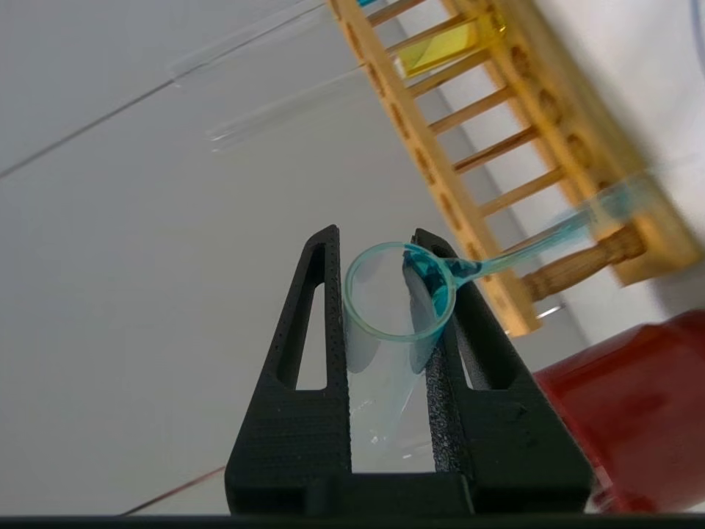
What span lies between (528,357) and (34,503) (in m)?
0.498

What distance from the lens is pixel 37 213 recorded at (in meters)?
0.510

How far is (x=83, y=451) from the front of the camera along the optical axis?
45.9 cm

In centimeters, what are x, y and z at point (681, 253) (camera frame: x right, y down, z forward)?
(15.0, -0.5, 21.8)

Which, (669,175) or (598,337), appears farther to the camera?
(598,337)

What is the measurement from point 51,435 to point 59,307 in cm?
12.9

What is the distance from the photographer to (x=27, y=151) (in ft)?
1.722

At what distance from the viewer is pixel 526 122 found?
288 mm

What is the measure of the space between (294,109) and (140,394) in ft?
1.076

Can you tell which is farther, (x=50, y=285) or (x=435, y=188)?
(x=50, y=285)

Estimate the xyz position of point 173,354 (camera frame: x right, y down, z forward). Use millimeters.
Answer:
(-177, 89, 464)

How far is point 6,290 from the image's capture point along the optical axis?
49.9cm

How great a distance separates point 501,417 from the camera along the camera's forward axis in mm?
76

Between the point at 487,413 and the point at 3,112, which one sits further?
the point at 3,112

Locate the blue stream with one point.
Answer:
(528,252)

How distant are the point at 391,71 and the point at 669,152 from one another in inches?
5.37

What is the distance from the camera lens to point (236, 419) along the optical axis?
0.447 meters

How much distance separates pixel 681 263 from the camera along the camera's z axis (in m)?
0.219
